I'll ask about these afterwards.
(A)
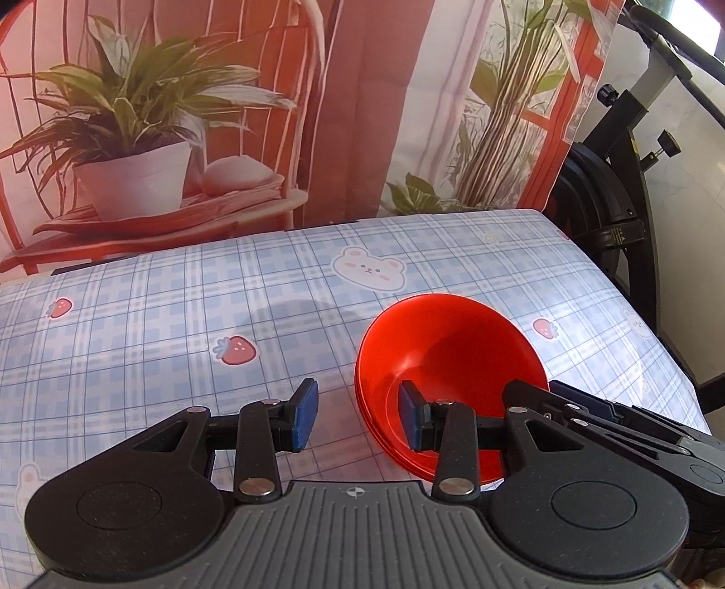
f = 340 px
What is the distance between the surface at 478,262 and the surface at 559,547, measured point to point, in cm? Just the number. 30.9
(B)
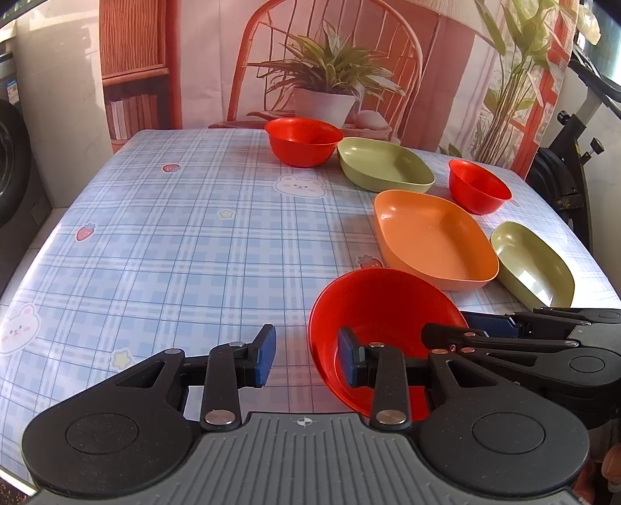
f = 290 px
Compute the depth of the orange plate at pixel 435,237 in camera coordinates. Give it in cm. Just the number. 33.2
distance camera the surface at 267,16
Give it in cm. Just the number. 41.1
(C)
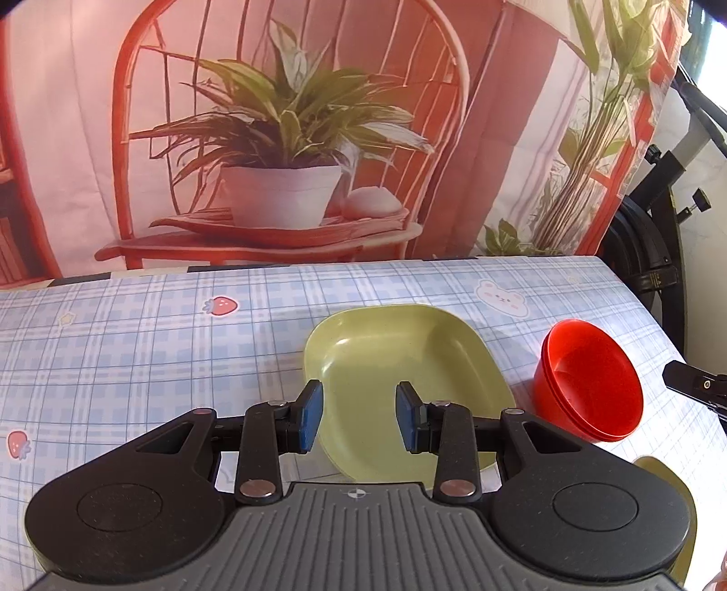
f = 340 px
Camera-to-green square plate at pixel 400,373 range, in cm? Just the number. 25.6
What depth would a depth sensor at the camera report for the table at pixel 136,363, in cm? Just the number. 21.1
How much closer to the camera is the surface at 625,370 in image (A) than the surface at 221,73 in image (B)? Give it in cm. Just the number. 22.8
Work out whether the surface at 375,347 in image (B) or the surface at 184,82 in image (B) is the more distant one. surface at 184,82 in image (B)
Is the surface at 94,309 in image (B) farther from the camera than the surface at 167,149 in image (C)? No.
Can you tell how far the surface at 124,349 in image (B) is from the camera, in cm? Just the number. 18.1
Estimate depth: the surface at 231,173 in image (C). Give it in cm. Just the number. 32.5
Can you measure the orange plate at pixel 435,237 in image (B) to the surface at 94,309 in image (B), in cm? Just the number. 37.0
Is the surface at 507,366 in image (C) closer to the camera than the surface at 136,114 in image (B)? Yes.
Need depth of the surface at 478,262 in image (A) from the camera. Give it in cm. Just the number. 32.3
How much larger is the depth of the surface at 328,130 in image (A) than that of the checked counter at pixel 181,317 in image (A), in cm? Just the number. 12.9
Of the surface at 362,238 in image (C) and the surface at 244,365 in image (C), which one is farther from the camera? surface at 362,238 in image (C)
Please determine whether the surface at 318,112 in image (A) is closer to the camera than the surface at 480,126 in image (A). Yes.
